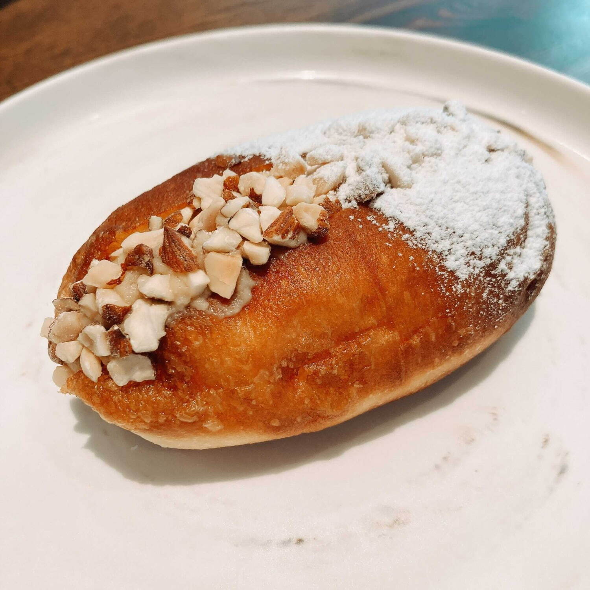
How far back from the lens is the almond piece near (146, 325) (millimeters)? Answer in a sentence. Along the camera's viewing axis, the almond piece near (146, 325) is 174 mm out.
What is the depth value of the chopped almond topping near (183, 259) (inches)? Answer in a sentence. In this image, the depth of the chopped almond topping near (183, 259) is roughly 6.9 in.
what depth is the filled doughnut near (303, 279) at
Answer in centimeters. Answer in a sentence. Looking through the camera, the filled doughnut near (303, 279) is about 18.4 cm away.
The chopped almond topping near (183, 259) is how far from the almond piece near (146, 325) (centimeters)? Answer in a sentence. Going straight from the almond piece near (146, 325) to the chopped almond topping near (183, 259) covers 1.7 cm.
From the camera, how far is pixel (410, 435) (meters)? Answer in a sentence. From the viewpoint of this photo, pixel (410, 435) is 0.206 m away.
